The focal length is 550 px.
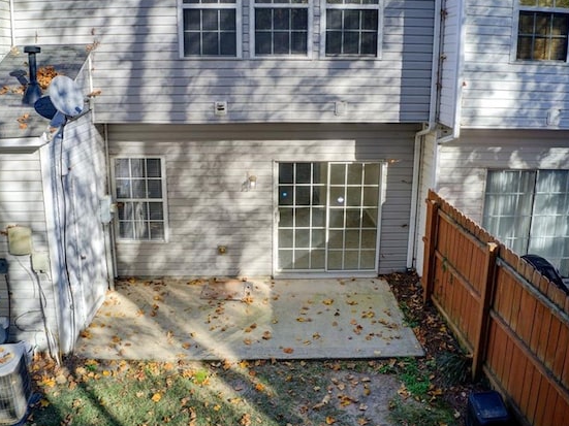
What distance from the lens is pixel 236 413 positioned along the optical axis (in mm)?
6547

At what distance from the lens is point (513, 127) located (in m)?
8.77

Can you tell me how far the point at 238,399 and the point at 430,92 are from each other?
570cm

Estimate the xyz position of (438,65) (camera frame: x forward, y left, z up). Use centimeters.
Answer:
(895, -248, 238)

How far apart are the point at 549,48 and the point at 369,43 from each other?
2761mm

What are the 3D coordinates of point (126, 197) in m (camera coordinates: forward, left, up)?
(10.01, 2.88, 0.28)

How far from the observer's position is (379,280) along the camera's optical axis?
10.4 metres

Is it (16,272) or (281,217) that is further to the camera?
(281,217)

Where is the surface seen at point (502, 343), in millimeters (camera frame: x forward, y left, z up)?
(6463, -2530, -1523)

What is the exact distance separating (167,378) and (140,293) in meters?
2.82

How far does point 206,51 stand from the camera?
8.84m

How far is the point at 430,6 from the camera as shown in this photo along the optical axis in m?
8.83

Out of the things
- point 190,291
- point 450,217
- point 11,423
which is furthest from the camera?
point 190,291

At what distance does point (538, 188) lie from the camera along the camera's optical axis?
9738 mm

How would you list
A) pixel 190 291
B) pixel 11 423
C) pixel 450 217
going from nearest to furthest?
pixel 11 423 < pixel 450 217 < pixel 190 291

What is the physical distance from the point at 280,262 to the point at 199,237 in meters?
1.58

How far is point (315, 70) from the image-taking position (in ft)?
29.2

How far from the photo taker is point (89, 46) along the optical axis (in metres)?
8.68

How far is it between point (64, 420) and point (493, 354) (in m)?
5.14

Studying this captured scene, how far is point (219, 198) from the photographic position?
1004 cm

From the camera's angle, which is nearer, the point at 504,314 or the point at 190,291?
the point at 504,314

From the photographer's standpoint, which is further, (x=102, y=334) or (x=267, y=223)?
(x=267, y=223)

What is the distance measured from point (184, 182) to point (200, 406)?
4452 millimetres
